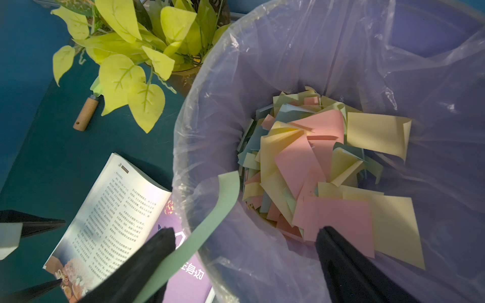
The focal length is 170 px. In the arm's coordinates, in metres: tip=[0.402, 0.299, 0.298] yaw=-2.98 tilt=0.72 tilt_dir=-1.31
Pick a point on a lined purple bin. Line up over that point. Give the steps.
Lined purple bin: at (262, 65)
Where the gripper would land: (245, 234)
Offset right in the picture ≈ 0.015 m
Offset up in the picture ≈ 0.140 m
Picture right, in the arm's axes = (cos(yaw), sin(yaw)) = (cos(-2.98), sin(-2.98)) = (-0.987, -0.161)
Picture up, in the arm's axes = (-sin(yaw), cos(yaw)) = (0.161, -0.987)
Move = offset right * picture right + offset up * picture up = 0.015 * (-0.987, -0.161) + 0.140 * (0.161, -0.987) = (0.008, -0.141) m
New position = tip + move = (0.402, 0.299) + (0.008, -0.141) = (0.410, 0.158) m
Length of the move = sqrt(0.008^2 + (-0.141)^2) = 0.141 m
Already lined up (within 0.02 m)? 0.141 >= 0.02, so no
